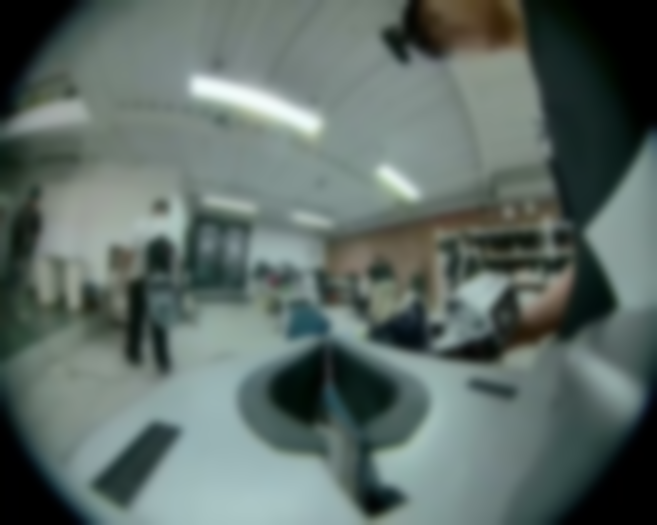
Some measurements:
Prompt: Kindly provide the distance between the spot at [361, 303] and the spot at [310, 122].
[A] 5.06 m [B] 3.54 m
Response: [B]

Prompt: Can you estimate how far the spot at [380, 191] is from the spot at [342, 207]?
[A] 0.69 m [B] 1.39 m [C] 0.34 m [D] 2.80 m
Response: [B]

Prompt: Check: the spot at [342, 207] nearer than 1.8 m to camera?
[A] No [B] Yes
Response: [A]

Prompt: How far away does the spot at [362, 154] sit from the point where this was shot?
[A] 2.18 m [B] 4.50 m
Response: [A]

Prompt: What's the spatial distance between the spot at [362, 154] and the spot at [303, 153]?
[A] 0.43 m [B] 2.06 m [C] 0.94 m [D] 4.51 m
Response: [C]

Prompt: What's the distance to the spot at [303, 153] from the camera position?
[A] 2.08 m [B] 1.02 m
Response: [A]

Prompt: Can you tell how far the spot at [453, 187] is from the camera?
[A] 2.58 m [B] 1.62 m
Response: [A]

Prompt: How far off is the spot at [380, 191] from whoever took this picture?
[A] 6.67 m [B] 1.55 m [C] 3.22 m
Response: [C]

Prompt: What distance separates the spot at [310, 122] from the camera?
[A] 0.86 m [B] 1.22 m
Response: [B]

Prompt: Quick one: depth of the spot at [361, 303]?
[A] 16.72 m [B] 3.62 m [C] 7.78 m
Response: [B]

